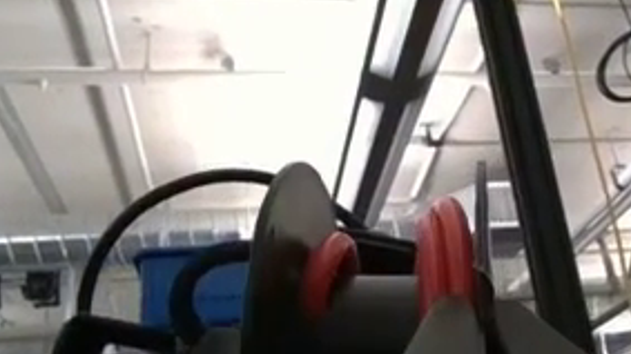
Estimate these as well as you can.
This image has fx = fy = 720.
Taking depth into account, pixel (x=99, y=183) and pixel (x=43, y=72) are 3.2 feet apart.
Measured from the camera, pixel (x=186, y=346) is 0.8 feet away.
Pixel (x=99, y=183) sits 13.4 feet from the camera.
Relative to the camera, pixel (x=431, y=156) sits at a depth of 12.5 feet.
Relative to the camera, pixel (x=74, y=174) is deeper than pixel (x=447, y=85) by 2.0 feet.
